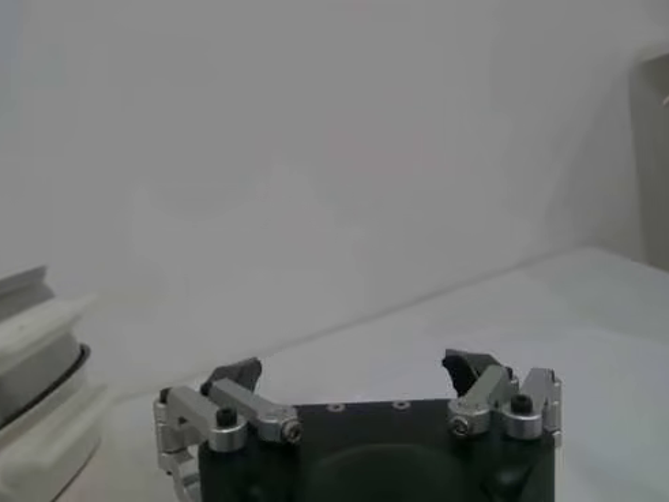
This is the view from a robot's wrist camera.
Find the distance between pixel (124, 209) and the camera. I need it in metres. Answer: 0.579 metres
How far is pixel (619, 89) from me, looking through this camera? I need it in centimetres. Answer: 54.6 centimetres
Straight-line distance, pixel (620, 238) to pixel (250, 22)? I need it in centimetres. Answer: 54.3 centimetres
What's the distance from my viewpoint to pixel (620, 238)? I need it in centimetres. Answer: 59.0 centimetres
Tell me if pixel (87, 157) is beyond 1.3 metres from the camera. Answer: No
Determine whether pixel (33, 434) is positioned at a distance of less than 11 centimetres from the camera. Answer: No
